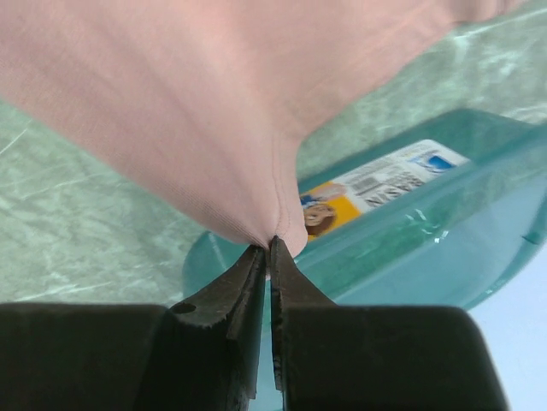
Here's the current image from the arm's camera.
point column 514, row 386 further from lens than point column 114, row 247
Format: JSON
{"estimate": true}

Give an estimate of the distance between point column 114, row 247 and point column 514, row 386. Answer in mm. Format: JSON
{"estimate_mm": 399}

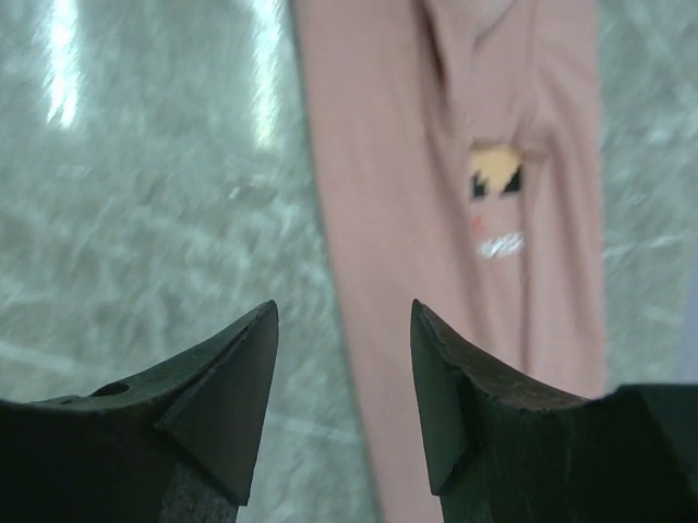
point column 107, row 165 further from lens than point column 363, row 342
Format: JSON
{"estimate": false}

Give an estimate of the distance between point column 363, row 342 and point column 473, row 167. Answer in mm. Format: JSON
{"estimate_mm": 158}

